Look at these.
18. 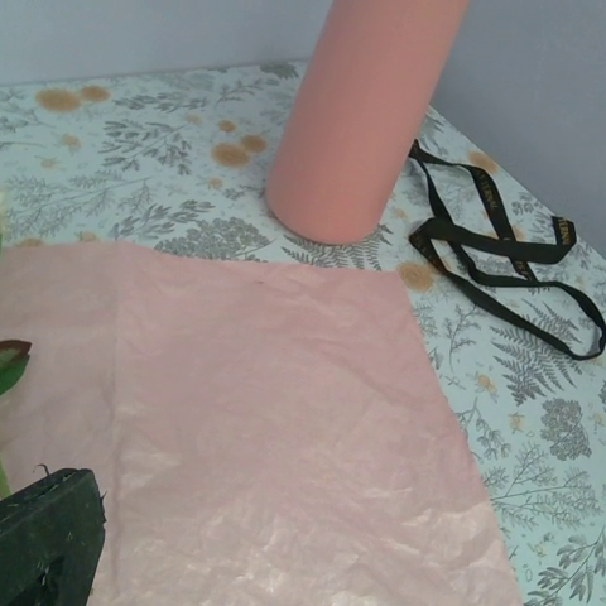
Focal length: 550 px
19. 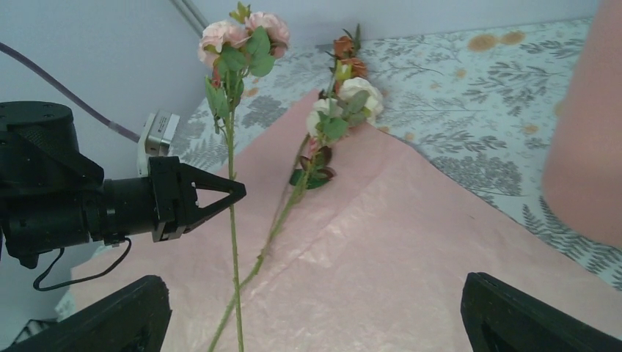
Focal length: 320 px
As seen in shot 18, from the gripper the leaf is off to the left.
